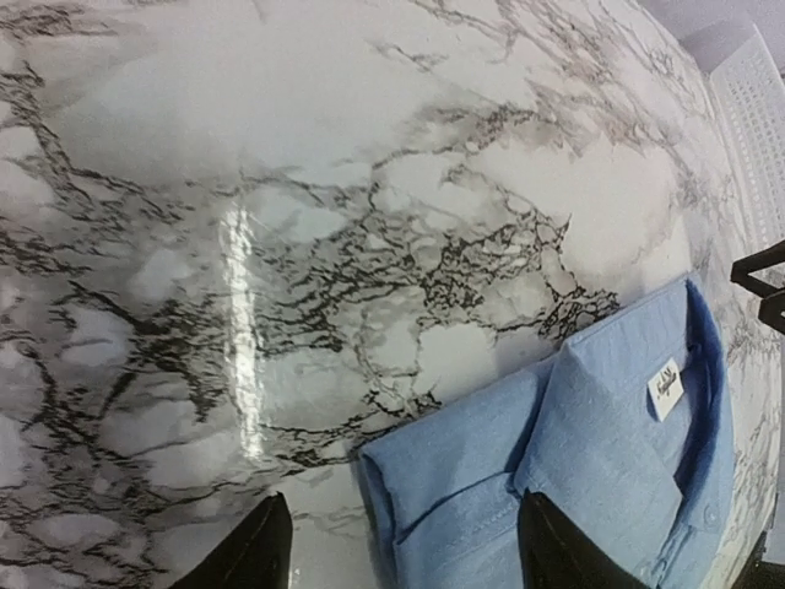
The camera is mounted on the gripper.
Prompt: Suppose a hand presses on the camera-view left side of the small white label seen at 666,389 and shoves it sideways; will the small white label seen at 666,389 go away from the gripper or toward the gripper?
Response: Away from the gripper

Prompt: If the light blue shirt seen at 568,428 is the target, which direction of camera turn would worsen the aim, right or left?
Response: Left

